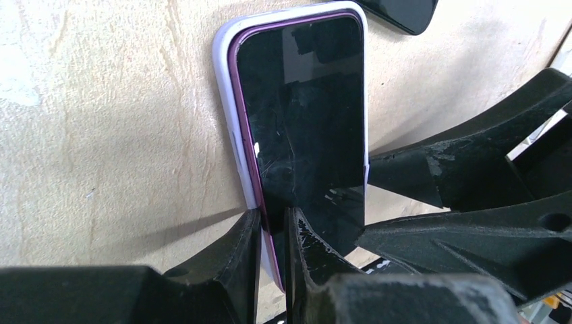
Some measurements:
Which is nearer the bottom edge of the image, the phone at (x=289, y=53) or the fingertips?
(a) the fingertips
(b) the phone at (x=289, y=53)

(a) the fingertips

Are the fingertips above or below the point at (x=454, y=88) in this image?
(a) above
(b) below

(b) below

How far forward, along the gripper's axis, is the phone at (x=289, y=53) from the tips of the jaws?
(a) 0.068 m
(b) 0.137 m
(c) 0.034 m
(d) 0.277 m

(c) 0.034 m

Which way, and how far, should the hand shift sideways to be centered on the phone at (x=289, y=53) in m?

Right by 0.007 m

